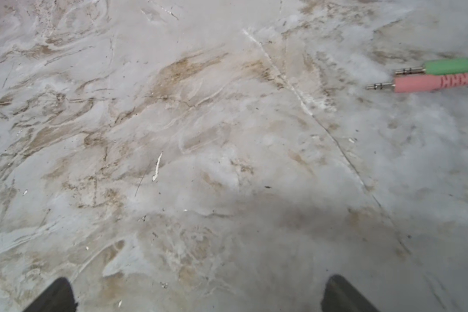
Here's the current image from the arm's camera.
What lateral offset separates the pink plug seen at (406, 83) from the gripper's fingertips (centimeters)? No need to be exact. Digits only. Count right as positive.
12
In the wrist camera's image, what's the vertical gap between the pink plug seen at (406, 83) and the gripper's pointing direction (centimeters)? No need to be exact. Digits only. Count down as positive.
-3
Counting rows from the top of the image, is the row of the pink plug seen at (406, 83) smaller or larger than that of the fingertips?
smaller
